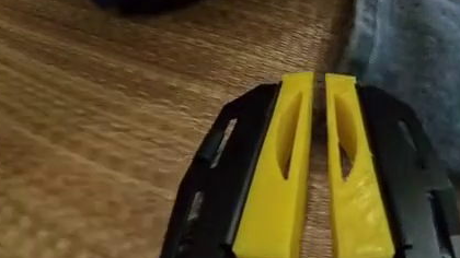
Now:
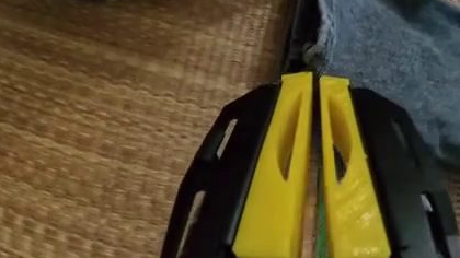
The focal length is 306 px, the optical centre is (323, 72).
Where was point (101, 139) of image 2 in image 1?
[134, 159]
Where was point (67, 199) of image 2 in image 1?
[93, 218]
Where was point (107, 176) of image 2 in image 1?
[137, 198]
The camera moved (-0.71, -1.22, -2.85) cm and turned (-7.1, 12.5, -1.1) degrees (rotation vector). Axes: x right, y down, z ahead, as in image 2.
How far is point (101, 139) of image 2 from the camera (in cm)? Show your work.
Same point in image 1: (134, 159)
Lens distortion: too large to triangulate
Depth ≈ 17.6 cm
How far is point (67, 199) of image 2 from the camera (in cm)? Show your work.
Same point in image 1: (93, 218)
Lens distortion: too large to triangulate
Depth ≈ 15.1 cm
